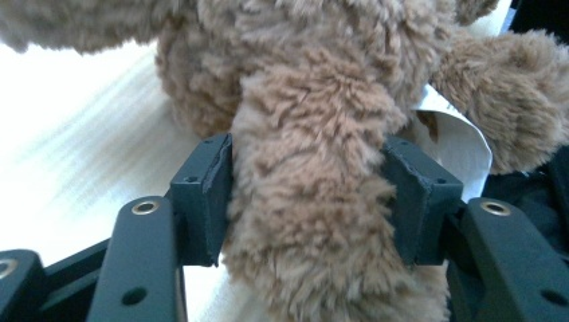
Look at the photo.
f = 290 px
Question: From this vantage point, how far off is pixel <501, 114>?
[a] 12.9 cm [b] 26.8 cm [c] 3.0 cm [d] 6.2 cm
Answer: [a]

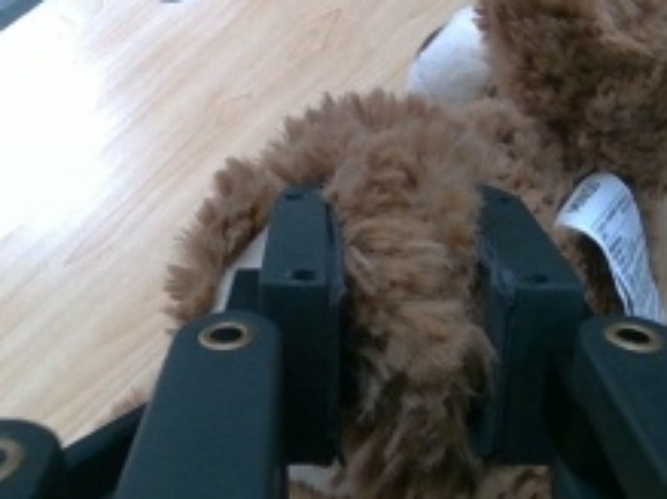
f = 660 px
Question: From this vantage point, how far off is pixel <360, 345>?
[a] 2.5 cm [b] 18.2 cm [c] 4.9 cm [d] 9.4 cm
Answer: [d]

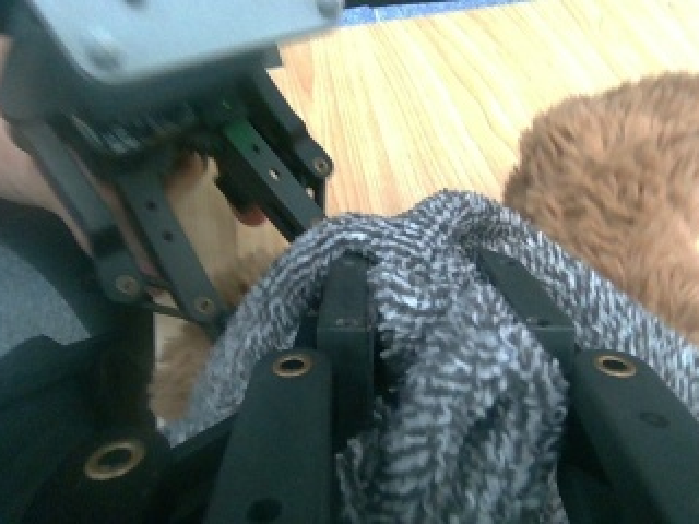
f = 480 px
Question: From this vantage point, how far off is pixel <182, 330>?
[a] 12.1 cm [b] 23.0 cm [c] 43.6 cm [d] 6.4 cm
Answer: [b]

